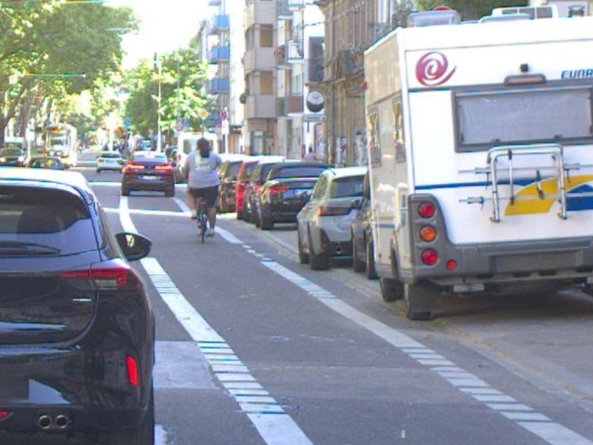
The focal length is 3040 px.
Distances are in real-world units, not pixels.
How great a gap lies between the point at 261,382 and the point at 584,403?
7.74 ft

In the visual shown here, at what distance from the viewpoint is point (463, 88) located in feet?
92.3

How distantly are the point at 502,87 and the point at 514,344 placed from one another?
3.13m

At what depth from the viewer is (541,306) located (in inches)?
1239

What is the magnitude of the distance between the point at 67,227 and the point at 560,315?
1610 centimetres

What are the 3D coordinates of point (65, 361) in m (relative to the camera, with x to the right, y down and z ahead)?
(-1.01, 0.60, 13.26)

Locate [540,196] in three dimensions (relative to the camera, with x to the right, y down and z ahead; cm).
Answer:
(223, -24, 2816)

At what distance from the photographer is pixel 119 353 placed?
13.4m

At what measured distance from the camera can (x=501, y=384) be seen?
2153 cm

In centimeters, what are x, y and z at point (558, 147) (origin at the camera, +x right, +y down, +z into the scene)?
(238, -69, 2800)

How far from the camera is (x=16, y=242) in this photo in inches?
530

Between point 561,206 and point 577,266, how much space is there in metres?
0.57

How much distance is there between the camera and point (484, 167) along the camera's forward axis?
92.4ft

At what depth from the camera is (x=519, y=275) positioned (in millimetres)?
28585

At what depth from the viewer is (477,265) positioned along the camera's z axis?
28.1 metres

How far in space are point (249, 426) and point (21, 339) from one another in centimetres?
407

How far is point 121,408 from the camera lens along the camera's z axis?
1328cm
